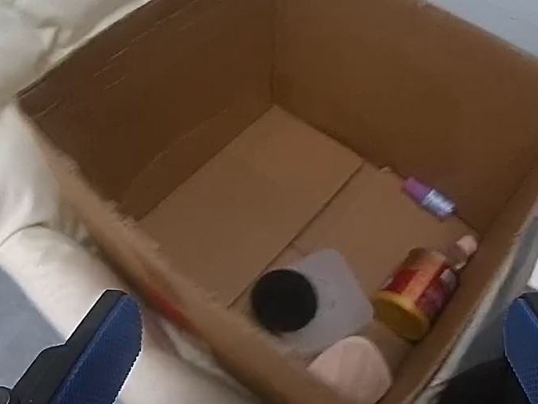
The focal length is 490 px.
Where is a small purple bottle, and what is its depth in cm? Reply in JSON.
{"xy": [415, 187], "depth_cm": 50.5}
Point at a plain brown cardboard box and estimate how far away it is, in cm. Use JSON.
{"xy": [250, 119], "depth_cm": 55.3}
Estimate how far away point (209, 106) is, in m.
0.485
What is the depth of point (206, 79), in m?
0.457
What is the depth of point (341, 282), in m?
0.419
